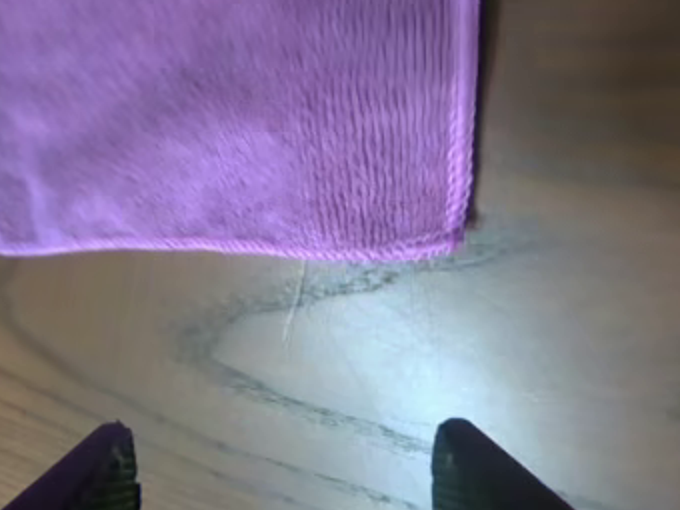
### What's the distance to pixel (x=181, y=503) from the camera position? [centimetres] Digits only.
22.4

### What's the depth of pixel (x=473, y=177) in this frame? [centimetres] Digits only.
15.1

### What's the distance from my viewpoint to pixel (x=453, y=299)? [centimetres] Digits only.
16.1

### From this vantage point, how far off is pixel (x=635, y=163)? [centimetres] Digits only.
13.7

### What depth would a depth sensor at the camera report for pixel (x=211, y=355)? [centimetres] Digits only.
19.9

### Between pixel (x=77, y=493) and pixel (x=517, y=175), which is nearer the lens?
pixel (x=77, y=493)

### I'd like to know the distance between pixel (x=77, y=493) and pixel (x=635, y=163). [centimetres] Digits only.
12.0

